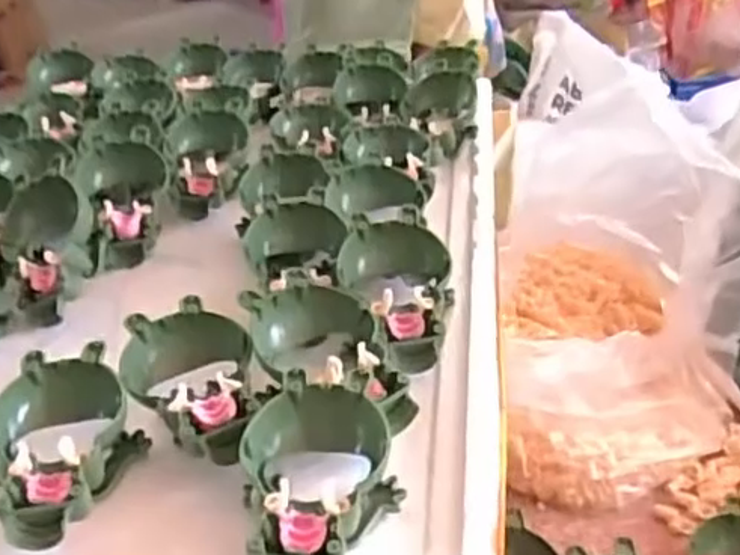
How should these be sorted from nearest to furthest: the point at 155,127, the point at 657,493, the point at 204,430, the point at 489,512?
the point at 489,512 < the point at 204,430 < the point at 657,493 < the point at 155,127

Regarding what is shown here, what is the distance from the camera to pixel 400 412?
390mm

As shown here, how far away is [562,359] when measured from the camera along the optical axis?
0.542 m

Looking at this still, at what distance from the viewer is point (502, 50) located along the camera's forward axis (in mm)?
2482

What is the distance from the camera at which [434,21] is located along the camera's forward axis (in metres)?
2.108

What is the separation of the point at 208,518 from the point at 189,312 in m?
0.112

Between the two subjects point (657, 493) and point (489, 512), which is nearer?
point (489, 512)

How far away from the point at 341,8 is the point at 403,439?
1.622 m

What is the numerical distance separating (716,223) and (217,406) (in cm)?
37.0

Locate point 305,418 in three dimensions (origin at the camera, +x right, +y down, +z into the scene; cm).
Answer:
(-2.8, 6.0, 36.9)

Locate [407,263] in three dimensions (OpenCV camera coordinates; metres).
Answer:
(0.021, -0.008, 0.475)

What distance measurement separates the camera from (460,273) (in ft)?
1.665

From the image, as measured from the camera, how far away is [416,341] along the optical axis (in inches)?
16.97

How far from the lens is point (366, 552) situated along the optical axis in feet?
1.121

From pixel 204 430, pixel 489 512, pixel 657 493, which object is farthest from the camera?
pixel 657 493

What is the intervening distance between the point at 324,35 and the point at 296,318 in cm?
156.9

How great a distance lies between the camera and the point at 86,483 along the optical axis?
362 millimetres

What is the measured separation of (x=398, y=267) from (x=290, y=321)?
0.075m

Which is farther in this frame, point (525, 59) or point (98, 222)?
point (525, 59)

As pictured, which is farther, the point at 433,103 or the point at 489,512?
the point at 433,103

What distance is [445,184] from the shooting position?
63.0cm

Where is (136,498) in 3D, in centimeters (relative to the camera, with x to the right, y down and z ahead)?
(-10.3, 9.7, 38.2)

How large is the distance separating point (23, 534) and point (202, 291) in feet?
0.775
